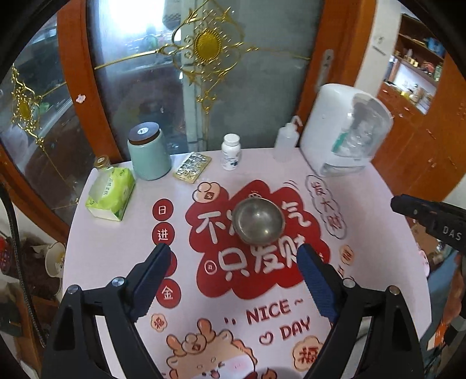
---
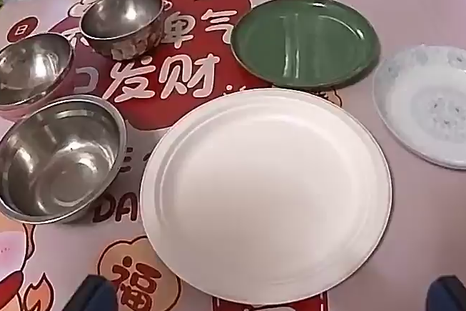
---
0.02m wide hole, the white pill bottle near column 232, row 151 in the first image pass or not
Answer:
no
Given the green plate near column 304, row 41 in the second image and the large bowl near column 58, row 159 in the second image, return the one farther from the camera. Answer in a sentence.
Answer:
The green plate is deeper.
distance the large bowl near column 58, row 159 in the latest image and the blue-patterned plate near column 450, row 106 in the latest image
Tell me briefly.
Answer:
About 0.434m, straight-line.
